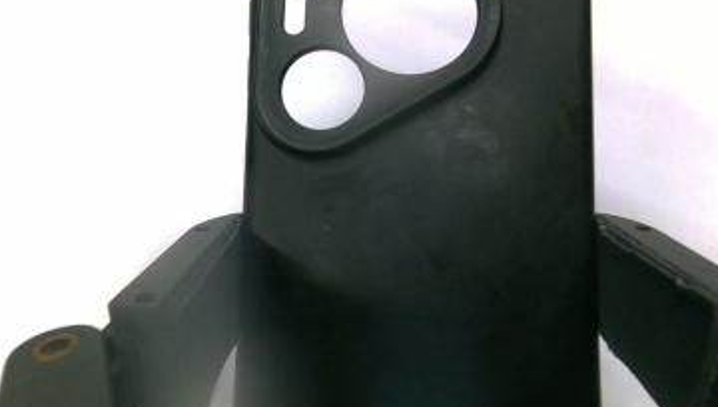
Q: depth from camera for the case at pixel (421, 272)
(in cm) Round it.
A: 8 cm
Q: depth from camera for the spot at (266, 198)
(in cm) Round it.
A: 8 cm
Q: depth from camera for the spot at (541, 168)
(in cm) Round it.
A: 8 cm
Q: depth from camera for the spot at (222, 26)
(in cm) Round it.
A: 20 cm
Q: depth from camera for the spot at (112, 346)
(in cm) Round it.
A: 6 cm
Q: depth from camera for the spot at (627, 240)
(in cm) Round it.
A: 7 cm
